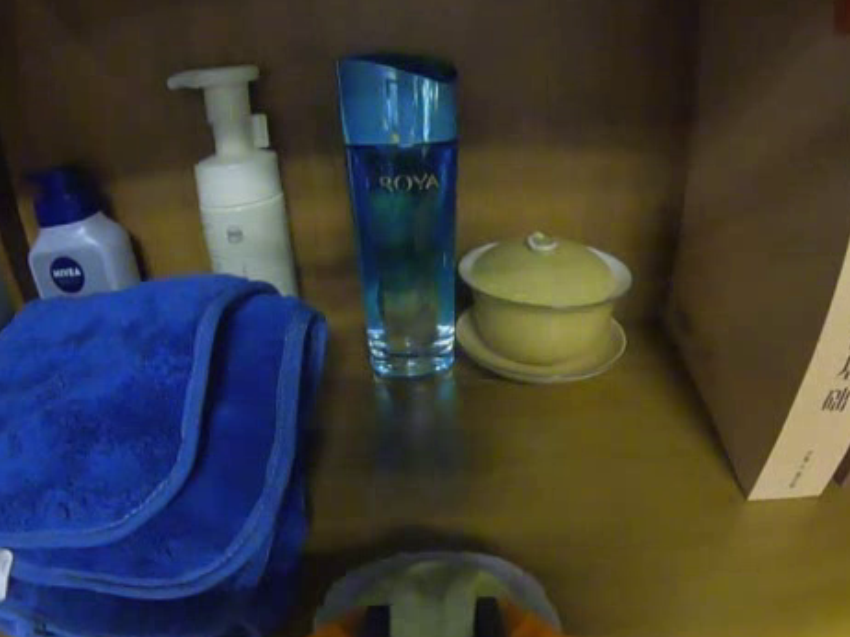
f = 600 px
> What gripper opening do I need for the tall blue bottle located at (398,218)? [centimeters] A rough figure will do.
5cm
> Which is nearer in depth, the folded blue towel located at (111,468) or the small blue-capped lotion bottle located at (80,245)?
The folded blue towel
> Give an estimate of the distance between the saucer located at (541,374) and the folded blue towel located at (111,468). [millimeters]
218mm
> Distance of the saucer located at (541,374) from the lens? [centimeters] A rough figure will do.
32cm
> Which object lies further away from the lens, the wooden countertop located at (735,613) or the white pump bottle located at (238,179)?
The white pump bottle
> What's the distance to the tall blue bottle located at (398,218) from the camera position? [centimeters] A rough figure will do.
28cm
